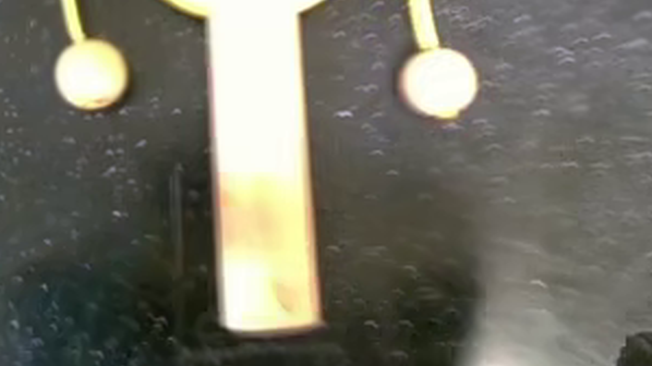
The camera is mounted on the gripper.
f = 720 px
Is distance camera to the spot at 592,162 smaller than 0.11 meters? No
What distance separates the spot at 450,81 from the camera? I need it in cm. Around 12.4 centimeters
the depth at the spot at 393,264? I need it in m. Around 0.133 meters
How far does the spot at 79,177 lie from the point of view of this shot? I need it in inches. Around 5.0 inches
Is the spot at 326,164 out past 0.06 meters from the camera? Yes
